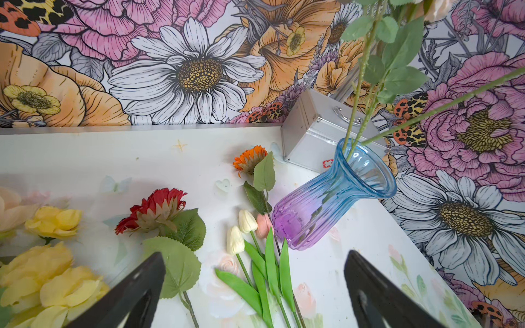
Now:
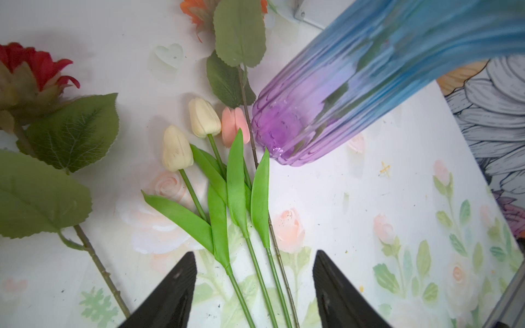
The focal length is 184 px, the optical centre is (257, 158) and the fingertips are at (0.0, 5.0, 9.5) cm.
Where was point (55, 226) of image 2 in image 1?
[176, 291]
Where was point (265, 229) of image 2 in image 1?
[291, 296]
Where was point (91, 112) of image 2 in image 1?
[189, 219]
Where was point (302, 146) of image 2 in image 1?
[303, 238]
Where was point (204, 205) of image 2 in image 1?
[251, 279]
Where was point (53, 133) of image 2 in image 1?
[173, 233]
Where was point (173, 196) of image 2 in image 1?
[232, 272]
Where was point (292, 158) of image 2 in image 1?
[298, 245]
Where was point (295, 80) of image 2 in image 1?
[297, 202]
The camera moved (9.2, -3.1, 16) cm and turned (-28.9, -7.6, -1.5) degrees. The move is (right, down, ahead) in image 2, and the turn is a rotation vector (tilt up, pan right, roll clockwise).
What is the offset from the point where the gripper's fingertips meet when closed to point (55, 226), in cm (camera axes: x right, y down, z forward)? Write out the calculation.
Same point in image 1: (176, 291)
Lens distortion: small
Corrected for the turn = (176, 291) rotated by (28.9, 7.6, 1.5) degrees = (214, 176)
Shift in x = 214 - 55 = 159 px
Pixels from centre = 214 - 257 = -43 px
Depth = (focal length × move right - pixels from centre × move ahead) / shift = (184 × 9.2 - (-43) × 16) / 159 = (1692.8 - (-688)) / 159 = 2380.8 / 159 = 15.0 cm
Right of the camera ≈ -16.5 cm
Down from the camera ≈ 5.2 cm
From the fingertips = (right, down, depth) - fingertips = (-16.5, 5.2, 15.0) - (0.0, 5.0, 9.5) = (-16.5, 0.2, 5.5) cm
Between the fingers? no
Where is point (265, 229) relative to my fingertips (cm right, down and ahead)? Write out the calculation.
Same point in image 1: (291, 296)
Lens distortion: small, but non-square pixels can throw off triangulation
Estimated depth ≈ 21.3 cm
Right of the camera ≈ 1.0 cm
Down from the camera ≈ 7.7 cm
From the fingertips = (right, down, depth) - fingertips = (1.0, 7.7, 21.3) - (0.0, 5.0, 9.5) = (1.0, 2.7, 11.8) cm
Between the fingers? no
